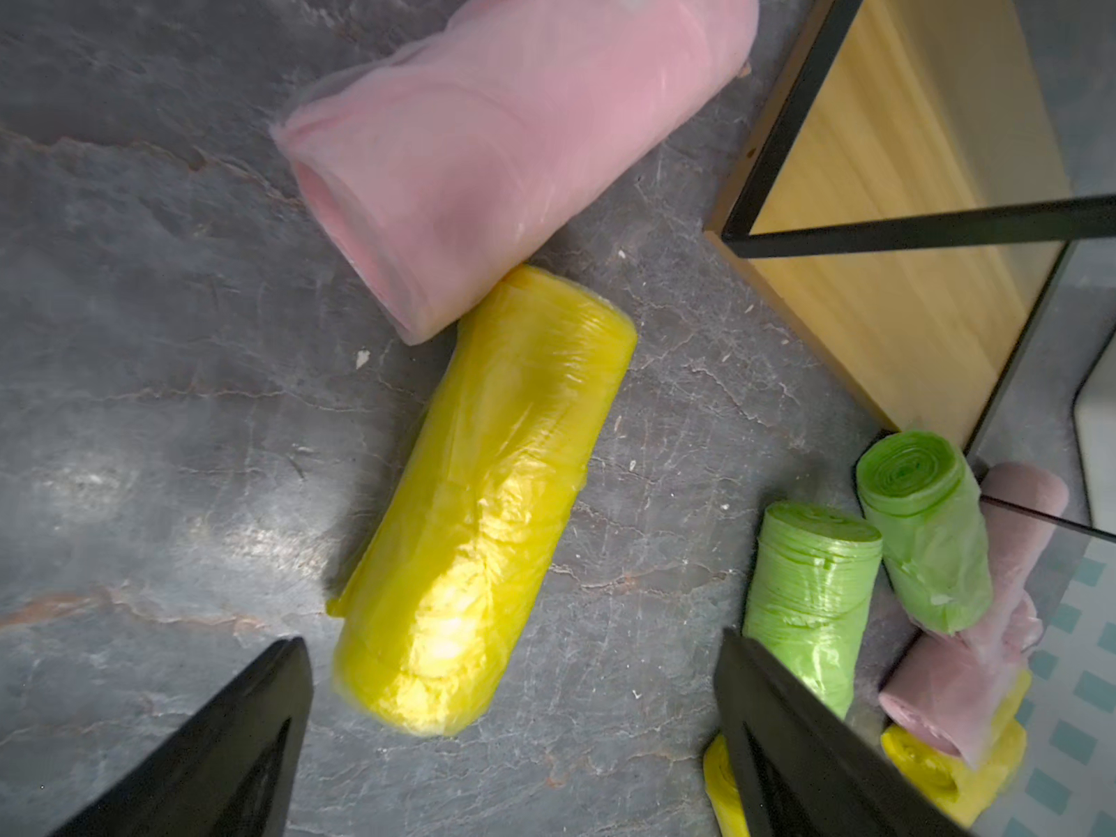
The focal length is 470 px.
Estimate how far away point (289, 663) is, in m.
0.09
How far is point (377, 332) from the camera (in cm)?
15.3
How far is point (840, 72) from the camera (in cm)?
20.3
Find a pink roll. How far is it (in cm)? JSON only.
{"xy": [505, 144], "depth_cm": 11.1}
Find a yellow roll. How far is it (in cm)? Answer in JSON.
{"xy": [483, 507], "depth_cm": 13.3}
